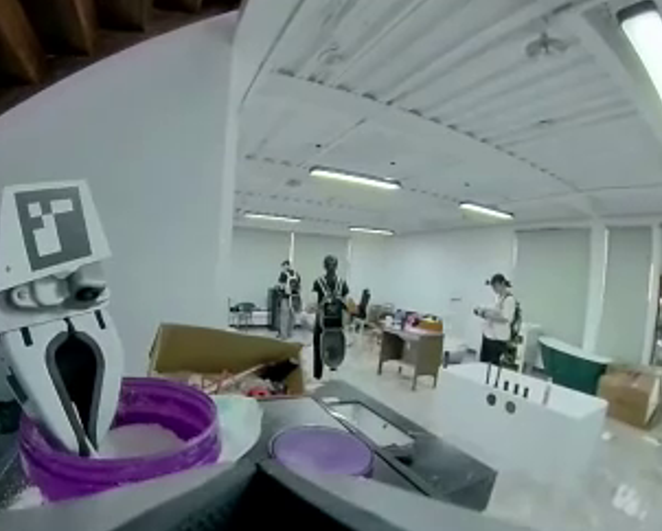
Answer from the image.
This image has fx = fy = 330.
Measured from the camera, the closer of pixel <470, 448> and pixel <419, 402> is pixel <470, 448>.
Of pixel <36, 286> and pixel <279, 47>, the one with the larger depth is pixel <279, 47>.
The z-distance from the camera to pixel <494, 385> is 2.80 meters.
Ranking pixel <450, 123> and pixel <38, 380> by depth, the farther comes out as pixel <450, 123>.
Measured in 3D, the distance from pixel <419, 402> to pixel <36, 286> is 4.25 meters.
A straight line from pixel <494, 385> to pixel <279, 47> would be 3.04 meters long.
